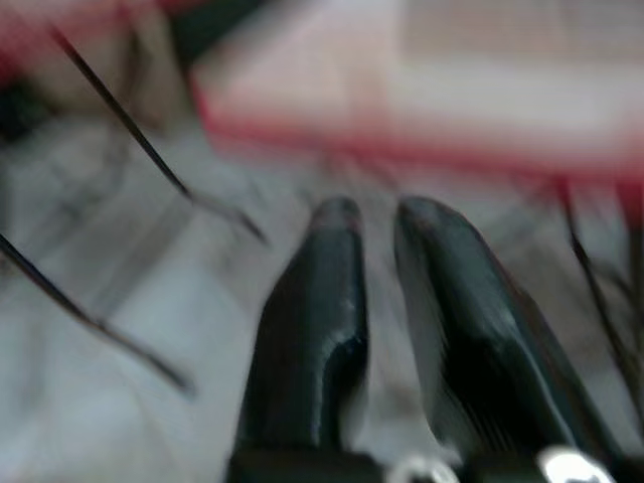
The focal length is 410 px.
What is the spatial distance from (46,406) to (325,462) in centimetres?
104.2

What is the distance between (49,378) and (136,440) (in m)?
0.257

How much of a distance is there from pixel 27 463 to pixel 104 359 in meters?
0.222

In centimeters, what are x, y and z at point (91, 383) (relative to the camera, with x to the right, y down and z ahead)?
(-50.5, 32.7, 89.0)

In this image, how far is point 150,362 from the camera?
36.62 inches

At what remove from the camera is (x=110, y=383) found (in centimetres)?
89.2

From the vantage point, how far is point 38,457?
79.3 centimetres

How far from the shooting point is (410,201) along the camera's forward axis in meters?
0.086

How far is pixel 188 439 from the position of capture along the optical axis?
0.821 metres

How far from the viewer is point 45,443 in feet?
2.653

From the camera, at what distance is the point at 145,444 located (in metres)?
0.813

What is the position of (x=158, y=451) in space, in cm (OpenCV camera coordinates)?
(-32.4, 43.0, 80.6)

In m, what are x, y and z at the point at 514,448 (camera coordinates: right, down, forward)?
(0.031, 0.034, 0.064)

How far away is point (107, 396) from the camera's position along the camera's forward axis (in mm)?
871

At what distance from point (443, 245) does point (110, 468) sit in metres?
0.946

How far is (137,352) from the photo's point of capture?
0.947 m
